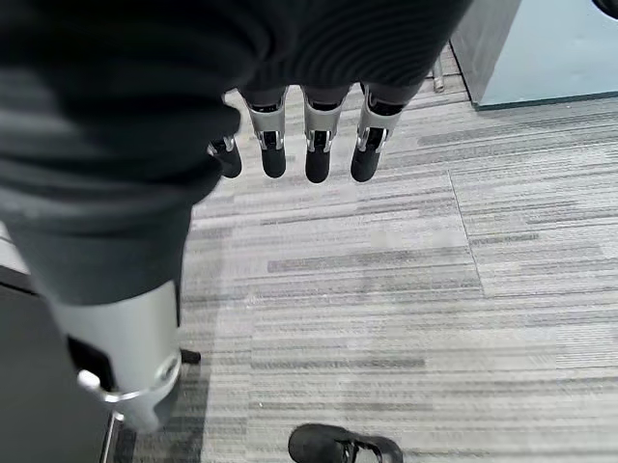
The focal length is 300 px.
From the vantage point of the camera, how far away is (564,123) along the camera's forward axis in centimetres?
68.1

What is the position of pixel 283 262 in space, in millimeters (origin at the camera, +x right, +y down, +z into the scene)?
(-25, 38, 689)

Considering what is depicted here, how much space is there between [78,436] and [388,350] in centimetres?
46.8

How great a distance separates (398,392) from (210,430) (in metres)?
0.355

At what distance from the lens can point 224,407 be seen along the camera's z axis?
58.9cm

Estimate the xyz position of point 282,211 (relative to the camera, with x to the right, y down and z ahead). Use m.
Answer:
(-0.029, -0.085, 0.749)

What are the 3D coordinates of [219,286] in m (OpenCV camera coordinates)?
(-0.172, 0.094, 0.704)

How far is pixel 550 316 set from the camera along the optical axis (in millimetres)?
529

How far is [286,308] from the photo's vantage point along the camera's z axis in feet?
2.106

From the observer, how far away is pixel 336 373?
56.6 centimetres

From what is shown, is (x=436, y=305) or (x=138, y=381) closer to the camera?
(x=138, y=381)

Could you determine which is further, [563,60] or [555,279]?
[563,60]

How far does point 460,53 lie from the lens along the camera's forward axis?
79.3 cm

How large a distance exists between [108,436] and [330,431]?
1.087 feet

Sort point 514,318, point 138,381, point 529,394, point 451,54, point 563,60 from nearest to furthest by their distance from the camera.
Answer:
point 138,381
point 529,394
point 514,318
point 563,60
point 451,54

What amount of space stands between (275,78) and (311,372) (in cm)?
57.1

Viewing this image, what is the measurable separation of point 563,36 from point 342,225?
0.556m

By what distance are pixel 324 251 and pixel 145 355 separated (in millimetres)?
609

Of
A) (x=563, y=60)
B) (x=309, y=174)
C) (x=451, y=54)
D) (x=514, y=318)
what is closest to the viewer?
(x=309, y=174)

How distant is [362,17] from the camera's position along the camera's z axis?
0.065 meters

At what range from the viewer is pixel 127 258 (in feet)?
0.203

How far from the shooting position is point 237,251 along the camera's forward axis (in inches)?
28.87

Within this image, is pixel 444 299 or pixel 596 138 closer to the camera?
pixel 444 299
